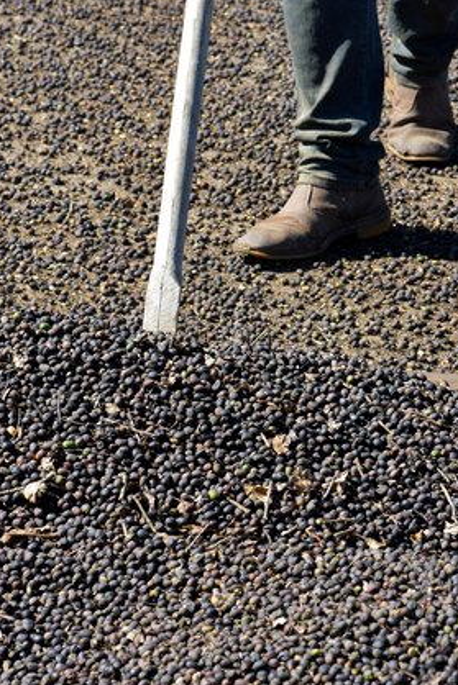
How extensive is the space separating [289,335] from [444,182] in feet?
3.52

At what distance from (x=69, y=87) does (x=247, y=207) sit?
1137 millimetres

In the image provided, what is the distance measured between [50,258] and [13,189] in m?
0.47

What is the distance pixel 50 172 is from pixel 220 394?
1.71 m

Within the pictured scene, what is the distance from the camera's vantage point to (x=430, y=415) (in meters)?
3.25

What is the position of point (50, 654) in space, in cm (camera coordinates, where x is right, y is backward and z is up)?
(-38, -280, -67)

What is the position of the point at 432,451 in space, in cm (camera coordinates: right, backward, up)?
(49, -316, -26)

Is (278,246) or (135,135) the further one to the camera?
(135,135)

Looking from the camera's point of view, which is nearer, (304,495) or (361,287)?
(304,495)

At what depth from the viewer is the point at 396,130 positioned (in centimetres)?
475

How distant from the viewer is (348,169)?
4.12 meters

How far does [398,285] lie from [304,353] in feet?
2.39

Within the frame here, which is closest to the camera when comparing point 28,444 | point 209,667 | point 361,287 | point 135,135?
point 209,667

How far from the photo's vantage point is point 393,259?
13.9 feet

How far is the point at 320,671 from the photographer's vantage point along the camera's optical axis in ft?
8.72

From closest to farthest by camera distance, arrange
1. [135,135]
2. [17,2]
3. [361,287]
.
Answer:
1. [361,287]
2. [135,135]
3. [17,2]

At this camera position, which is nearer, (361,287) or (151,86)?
(361,287)

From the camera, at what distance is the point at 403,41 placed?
4.61 meters

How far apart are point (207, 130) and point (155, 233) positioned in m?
0.79

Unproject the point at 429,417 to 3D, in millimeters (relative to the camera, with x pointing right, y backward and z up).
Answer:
(499, -3246, -186)

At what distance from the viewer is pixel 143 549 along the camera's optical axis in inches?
118

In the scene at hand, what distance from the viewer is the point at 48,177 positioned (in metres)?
4.63

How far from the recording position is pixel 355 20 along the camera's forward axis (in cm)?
390
